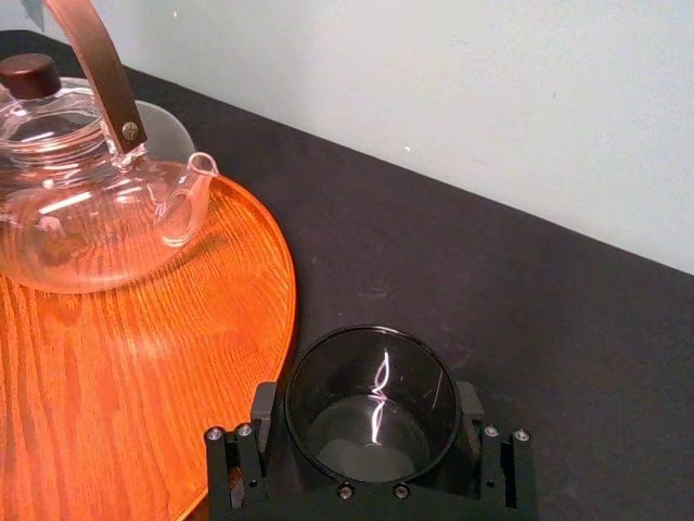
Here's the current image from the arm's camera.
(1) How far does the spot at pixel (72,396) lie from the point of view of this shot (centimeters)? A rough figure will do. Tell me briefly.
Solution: Looks like 22 centimetres.
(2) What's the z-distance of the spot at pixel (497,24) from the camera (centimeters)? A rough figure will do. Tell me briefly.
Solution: 27 centimetres, roughly.
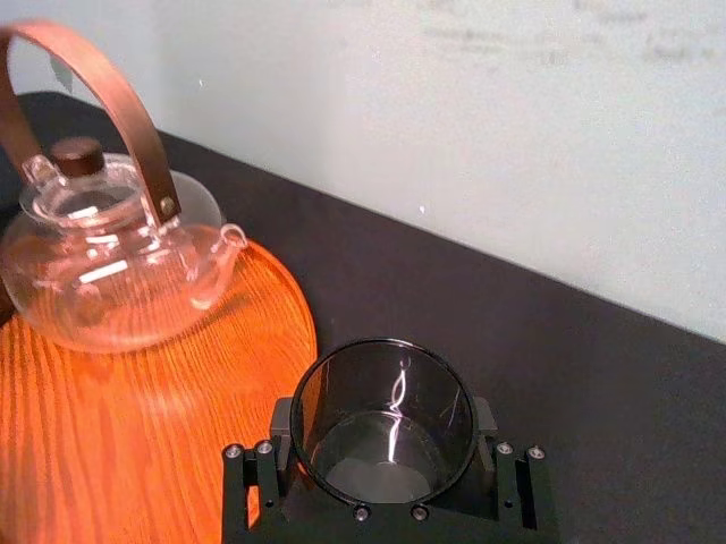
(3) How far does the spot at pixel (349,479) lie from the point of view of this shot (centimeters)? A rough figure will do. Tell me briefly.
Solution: Looks like 19 centimetres.
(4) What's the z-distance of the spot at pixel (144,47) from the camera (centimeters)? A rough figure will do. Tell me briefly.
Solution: 53 centimetres, roughly.
